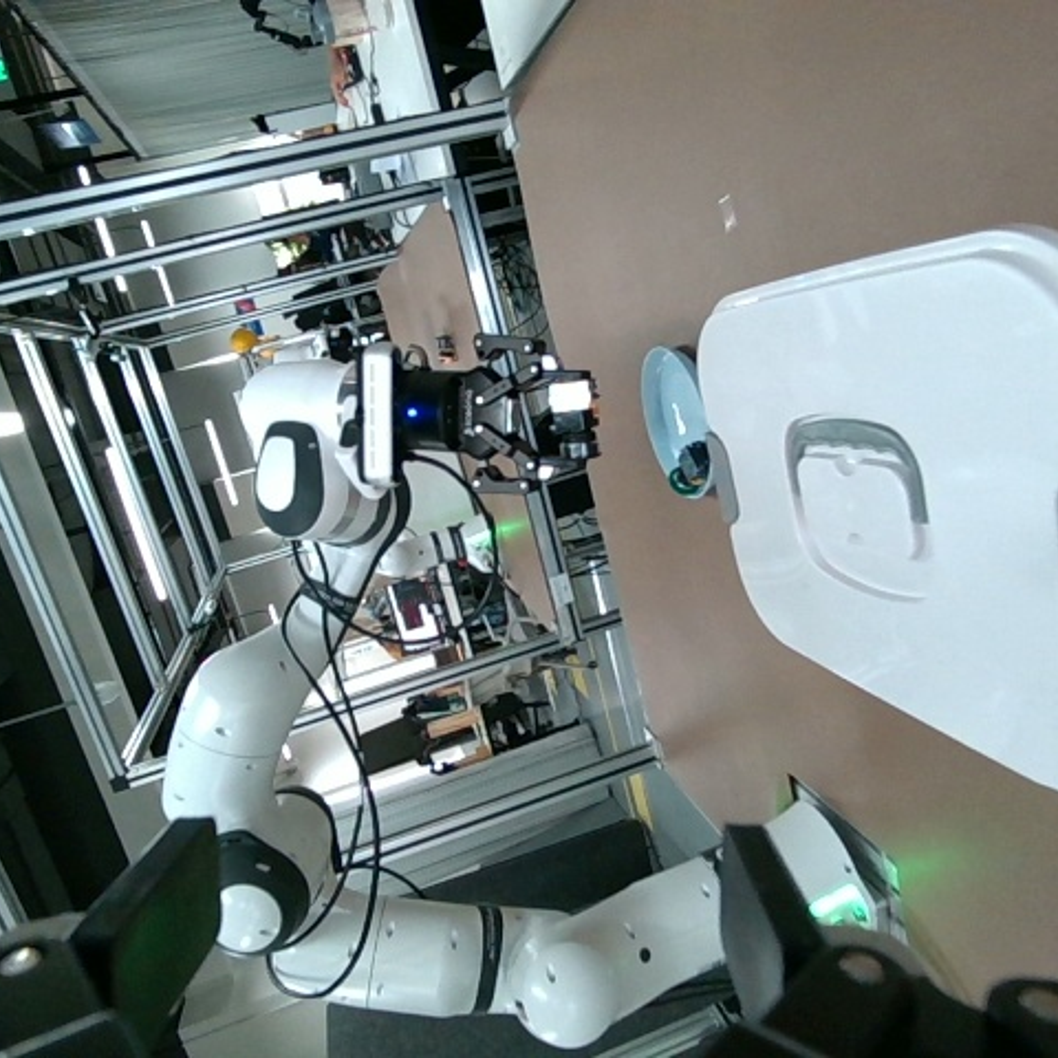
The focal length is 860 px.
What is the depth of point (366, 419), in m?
0.601
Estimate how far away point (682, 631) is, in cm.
128.6
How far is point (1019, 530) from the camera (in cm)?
33.5
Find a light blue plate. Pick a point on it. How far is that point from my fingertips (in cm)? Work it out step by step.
Where the fingertips would meet: pixel (478, 843), depth ≈ 16.4 cm
Light blue plate: pixel (673, 408), depth ≈ 104.0 cm
Ahead = object depth − fingertip depth = 104.0 − 16.4 = 87.6 cm
Right of the fingertips ≈ 17.9 cm
Down from the fingertips ≈ -21.0 cm
Total distance = √(ahead² + right² + down²) = √(87.6² + 17.9² + (-21.0)²) = 91.8 cm
